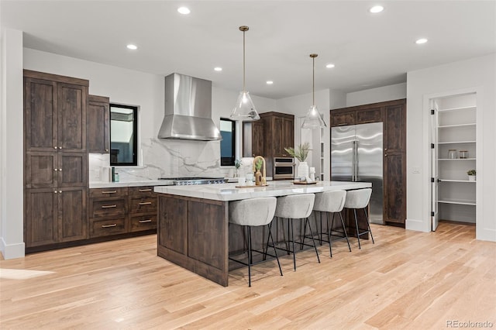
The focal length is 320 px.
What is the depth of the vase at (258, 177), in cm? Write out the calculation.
Edge pixels: (258, 170), (258, 185)
Real size ≈ 19.5 cm
Apparent size = 185 − 170 = 15 px
Distance = focal length × real size / apparent size = 320 × 19.5 / 15 = 416.0 cm
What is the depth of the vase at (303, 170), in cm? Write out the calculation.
Edge pixels: (303, 161), (303, 177)
Real size ≈ 21.7 cm
Apparent size = 177 − 161 = 16 px
Distance = focal length × real size / apparent size = 320 × 21.7 / 16 = 434.0 cm
